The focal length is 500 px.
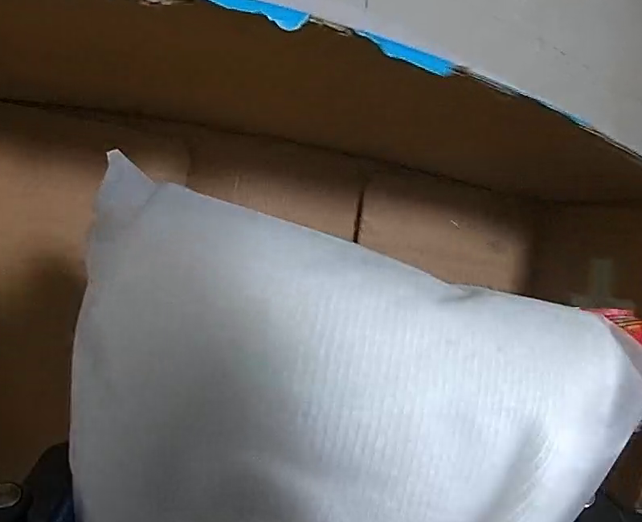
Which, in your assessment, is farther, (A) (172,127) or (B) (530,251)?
(B) (530,251)

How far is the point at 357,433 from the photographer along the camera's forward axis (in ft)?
0.257

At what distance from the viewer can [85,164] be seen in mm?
159

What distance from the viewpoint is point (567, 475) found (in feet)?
0.276

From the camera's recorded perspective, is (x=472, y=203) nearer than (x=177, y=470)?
No

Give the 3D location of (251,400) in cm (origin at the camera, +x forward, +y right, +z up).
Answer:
(8.2, -1.2, -2.4)

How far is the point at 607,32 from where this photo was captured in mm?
1221

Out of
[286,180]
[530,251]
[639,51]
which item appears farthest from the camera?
[639,51]

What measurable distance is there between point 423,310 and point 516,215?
0.554 feet

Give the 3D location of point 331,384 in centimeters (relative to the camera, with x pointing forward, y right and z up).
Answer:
(8.0, 0.2, -2.0)

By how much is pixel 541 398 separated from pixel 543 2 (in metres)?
1.384

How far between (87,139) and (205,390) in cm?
11.7

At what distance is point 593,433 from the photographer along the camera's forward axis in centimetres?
8.8

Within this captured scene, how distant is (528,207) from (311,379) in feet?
0.650

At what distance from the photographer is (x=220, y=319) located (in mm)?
85

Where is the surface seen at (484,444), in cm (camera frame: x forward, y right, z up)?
(8.1, 2.9, -3.3)

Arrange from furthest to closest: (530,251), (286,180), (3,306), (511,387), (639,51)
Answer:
(639,51)
(530,251)
(286,180)
(3,306)
(511,387)

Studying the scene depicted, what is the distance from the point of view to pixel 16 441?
0.506 feet

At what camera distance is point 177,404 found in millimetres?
85

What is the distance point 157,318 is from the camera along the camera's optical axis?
8.8cm

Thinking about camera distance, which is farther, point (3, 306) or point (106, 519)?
point (3, 306)

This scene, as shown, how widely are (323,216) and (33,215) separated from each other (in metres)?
0.110

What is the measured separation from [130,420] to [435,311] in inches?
2.43
